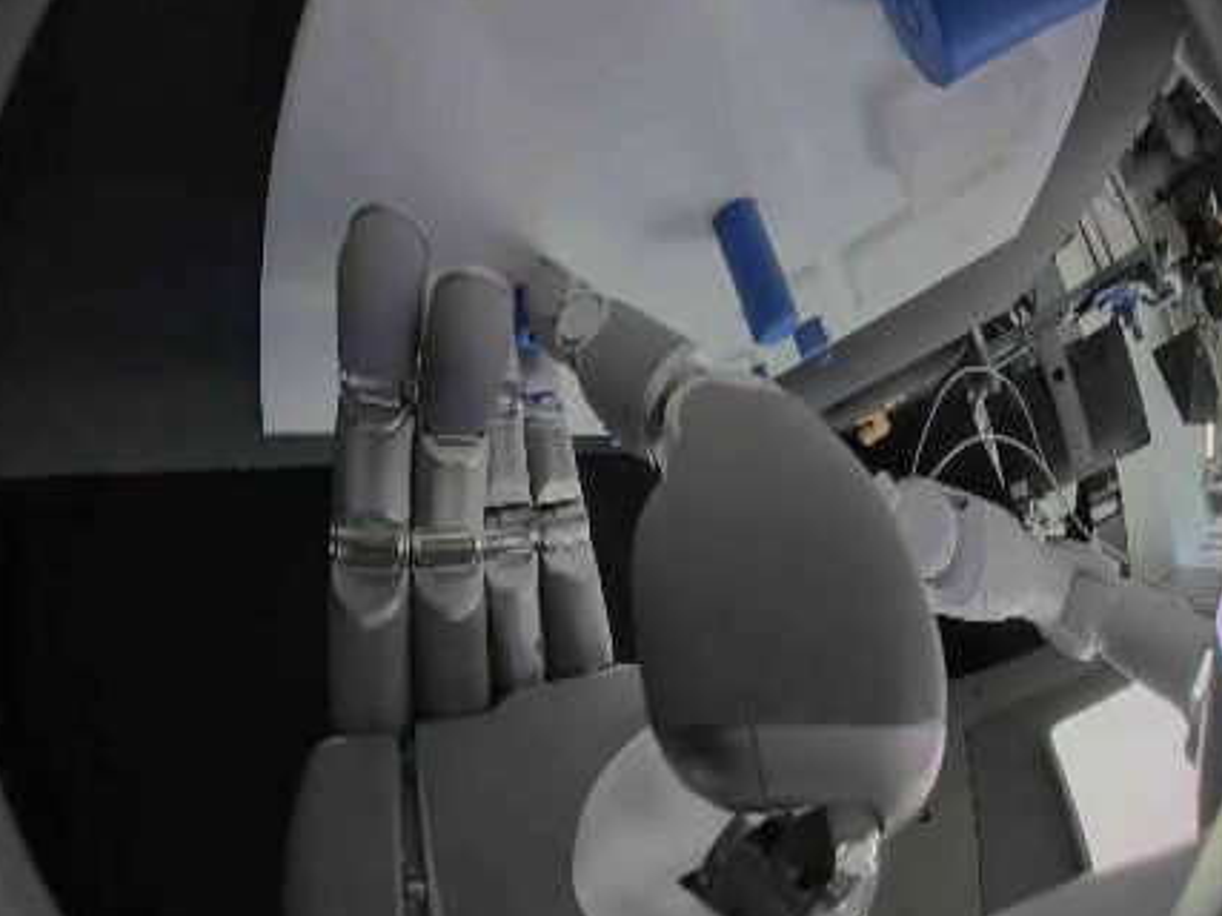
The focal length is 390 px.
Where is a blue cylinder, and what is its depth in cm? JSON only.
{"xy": [742, 236], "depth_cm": 11.1}
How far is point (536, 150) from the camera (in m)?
0.084
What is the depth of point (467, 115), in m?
0.069
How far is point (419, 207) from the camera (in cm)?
8.3
